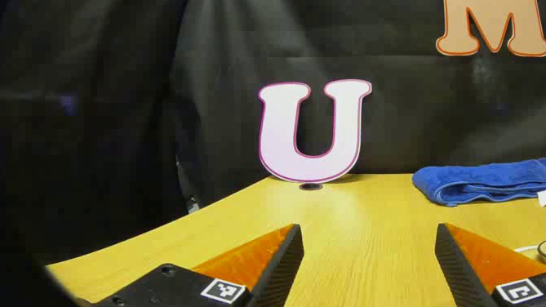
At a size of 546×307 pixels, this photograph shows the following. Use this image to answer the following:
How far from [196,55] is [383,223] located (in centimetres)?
63.8

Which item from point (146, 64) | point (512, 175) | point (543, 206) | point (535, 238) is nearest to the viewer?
point (535, 238)

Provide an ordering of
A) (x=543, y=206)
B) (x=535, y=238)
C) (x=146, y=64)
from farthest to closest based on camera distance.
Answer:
(x=146, y=64), (x=543, y=206), (x=535, y=238)

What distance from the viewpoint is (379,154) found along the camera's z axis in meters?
0.616

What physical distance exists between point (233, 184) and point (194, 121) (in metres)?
0.213

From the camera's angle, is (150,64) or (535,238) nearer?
(535,238)

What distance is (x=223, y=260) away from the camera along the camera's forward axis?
11.7 cm

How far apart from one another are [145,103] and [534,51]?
40.58 inches

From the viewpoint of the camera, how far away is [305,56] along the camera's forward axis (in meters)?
0.632

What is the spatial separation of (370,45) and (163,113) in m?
0.584

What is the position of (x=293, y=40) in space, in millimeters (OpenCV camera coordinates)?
(38, -334, 635)

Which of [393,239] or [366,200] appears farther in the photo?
[366,200]

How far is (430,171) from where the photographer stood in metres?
0.470

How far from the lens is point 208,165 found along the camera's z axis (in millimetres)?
711

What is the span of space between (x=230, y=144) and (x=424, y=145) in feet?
1.649

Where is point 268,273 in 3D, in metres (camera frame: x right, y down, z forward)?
(-0.007, 0.060, 0.107)

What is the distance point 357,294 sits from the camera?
0.199m

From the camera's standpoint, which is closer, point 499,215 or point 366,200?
point 499,215

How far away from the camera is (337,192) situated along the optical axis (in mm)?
521

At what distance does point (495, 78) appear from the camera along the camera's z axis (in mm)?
444

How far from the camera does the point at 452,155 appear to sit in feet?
1.786

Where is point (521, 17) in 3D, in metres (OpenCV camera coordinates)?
(0.608, -0.392, 0.351)

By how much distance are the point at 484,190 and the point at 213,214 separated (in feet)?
1.525
